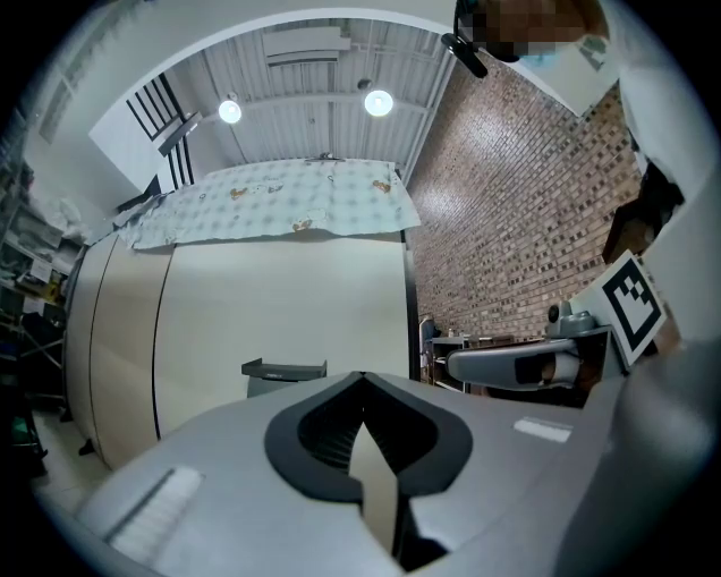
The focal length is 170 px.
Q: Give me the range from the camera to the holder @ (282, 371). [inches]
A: Roughly 12.0 in.
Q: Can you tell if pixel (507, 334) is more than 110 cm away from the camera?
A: Yes.
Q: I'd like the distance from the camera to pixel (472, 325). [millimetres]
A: Roughly 2011 mm.
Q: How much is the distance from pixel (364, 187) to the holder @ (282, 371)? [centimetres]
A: Roughly 61.8 cm.
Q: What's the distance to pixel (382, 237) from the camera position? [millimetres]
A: Roughly 523 mm.
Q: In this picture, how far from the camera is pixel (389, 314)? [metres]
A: Roughly 0.455 m.
